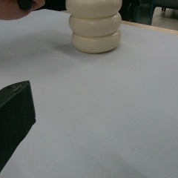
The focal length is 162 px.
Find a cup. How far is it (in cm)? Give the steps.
Pixel: (96, 25)
Edges: (70, 26), (119, 26)
Span in pixels = 119 - 70 = 49 px
Actual span ≈ 9.2 cm
Depth = focal length * actual span / span in pixels = 162 * 9.2 / 49 = 30.4 cm
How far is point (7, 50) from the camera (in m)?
0.341
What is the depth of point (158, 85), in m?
0.228
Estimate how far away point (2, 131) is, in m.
0.064
